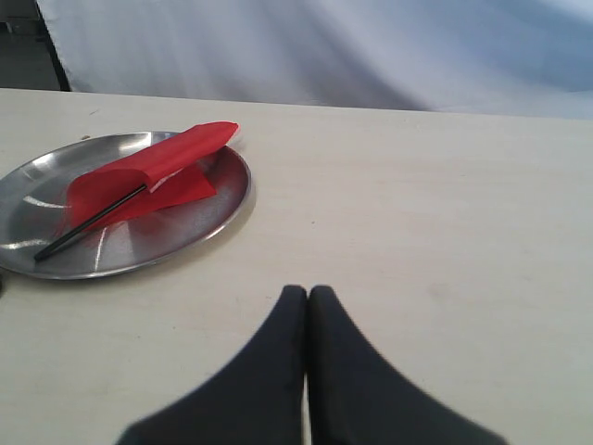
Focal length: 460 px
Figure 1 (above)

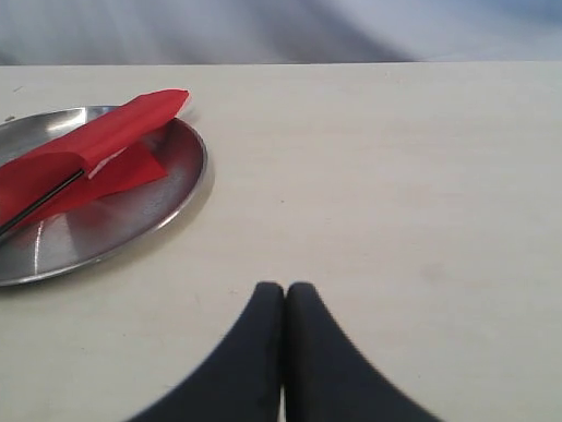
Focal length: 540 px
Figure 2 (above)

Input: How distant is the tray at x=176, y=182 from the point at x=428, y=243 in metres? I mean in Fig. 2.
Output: About 0.221 m
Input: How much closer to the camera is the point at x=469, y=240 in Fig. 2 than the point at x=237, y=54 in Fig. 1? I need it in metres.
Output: 0.752 m
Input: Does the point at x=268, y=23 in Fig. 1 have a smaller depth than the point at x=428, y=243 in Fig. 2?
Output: No
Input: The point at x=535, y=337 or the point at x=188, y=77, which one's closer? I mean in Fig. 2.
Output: The point at x=535, y=337
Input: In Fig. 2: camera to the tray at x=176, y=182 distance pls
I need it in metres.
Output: About 0.477 m
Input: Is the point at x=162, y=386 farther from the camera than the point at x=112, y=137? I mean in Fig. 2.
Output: No
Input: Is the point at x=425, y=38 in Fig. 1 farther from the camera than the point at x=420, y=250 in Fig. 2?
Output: Yes
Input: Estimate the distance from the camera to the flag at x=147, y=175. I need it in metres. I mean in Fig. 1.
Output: About 0.455 m
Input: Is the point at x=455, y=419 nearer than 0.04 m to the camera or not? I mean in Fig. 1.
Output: No
